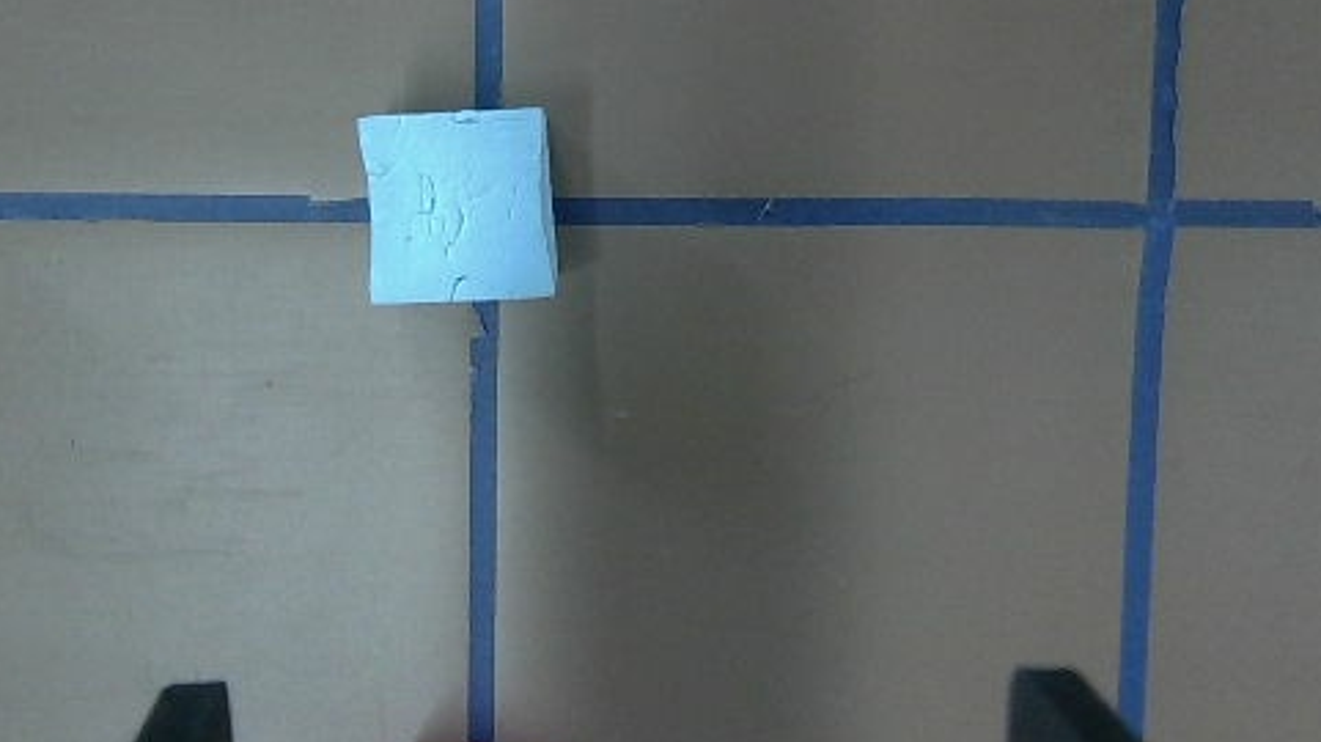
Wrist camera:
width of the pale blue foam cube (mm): 56
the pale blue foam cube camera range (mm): 397
